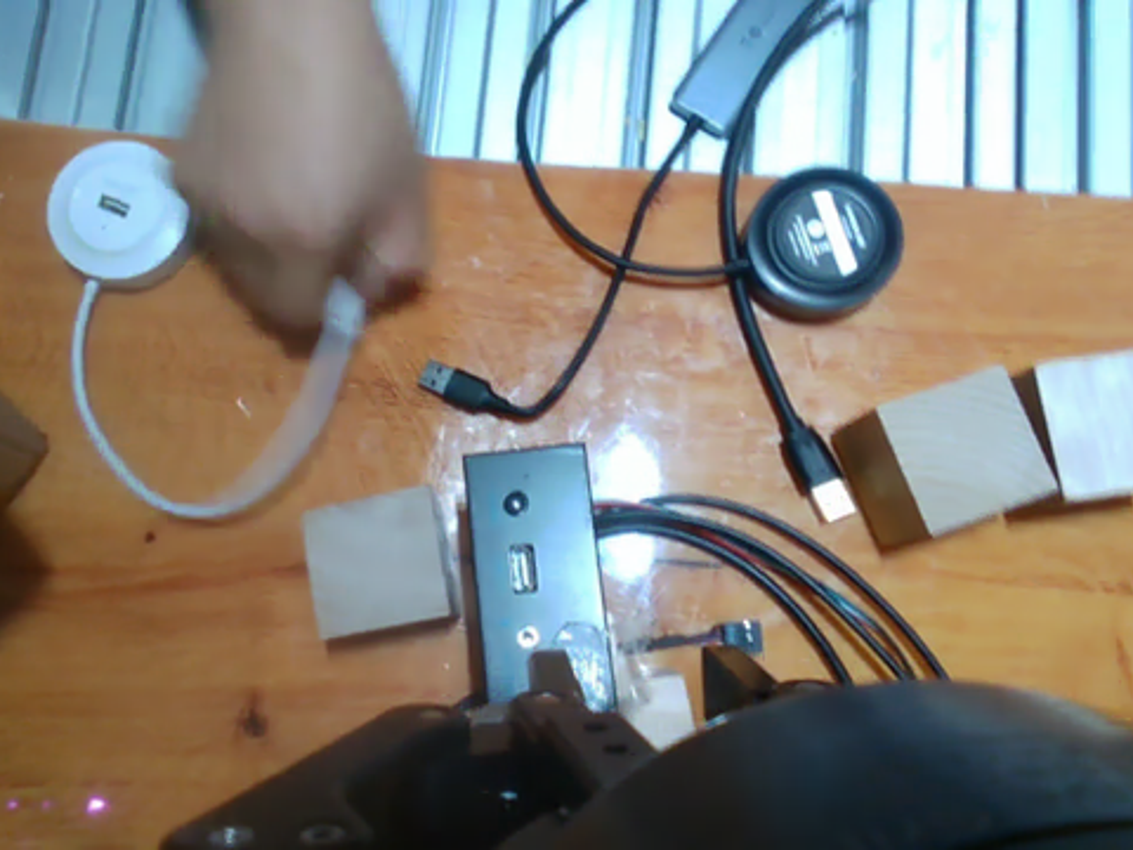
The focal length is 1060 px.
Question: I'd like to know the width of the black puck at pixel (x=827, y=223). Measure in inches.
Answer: 2.4 inches.

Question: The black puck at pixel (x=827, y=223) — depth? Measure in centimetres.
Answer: 42.3 centimetres.

